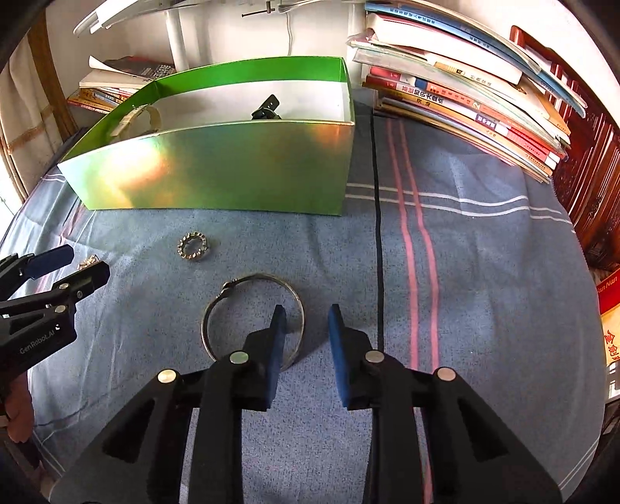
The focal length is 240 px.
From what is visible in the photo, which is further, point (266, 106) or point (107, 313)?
point (266, 106)

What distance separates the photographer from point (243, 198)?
16.0 centimetres

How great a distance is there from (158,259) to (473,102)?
0.337 metres

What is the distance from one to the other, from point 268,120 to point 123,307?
15.5 cm

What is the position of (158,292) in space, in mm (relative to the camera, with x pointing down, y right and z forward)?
(27, -100, 137)

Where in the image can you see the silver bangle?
(252, 316)

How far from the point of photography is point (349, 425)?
0.315ft

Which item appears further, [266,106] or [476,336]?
[266,106]

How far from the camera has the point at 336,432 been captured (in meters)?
0.094

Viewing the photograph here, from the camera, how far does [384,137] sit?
0.227 meters

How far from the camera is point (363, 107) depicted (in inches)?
10.61

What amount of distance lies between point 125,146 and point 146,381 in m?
0.153

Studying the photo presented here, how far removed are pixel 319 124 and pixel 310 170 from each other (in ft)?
0.104

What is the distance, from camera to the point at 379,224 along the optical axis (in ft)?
0.541

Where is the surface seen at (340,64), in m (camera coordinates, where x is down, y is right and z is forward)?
(-0.227, 0.041, 0.222)

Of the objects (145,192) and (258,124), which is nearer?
(258,124)

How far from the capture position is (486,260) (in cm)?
14.2

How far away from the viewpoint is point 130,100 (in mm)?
201

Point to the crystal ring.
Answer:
(191, 246)
